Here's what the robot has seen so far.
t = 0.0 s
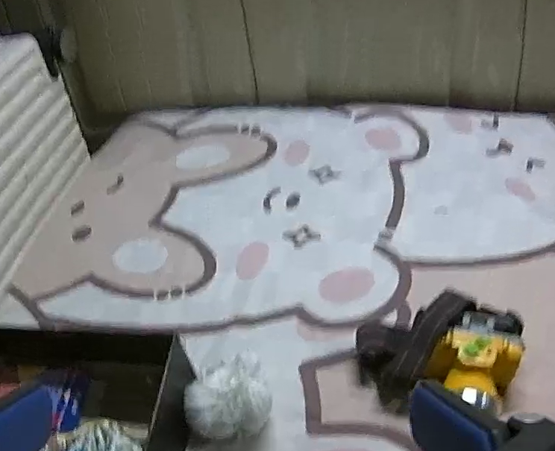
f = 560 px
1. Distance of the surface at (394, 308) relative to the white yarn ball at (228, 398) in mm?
173
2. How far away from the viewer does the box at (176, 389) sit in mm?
382
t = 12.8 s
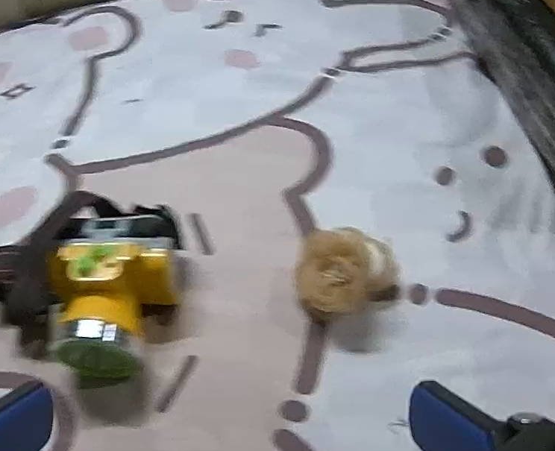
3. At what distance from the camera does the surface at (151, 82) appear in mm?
461
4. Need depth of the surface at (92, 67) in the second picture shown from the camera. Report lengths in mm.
489
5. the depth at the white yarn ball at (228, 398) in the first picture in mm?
374
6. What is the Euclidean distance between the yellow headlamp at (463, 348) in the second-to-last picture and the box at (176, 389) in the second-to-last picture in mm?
208
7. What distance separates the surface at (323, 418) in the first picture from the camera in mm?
400
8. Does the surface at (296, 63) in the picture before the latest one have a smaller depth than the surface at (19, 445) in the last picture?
no
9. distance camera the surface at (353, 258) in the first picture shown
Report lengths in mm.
520
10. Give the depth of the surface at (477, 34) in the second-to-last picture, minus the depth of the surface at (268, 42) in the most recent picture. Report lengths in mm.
141
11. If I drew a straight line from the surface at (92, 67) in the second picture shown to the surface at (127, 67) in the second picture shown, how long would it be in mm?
37
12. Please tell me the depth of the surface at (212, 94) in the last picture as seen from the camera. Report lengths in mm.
442
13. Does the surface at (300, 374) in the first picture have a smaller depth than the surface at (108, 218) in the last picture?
no
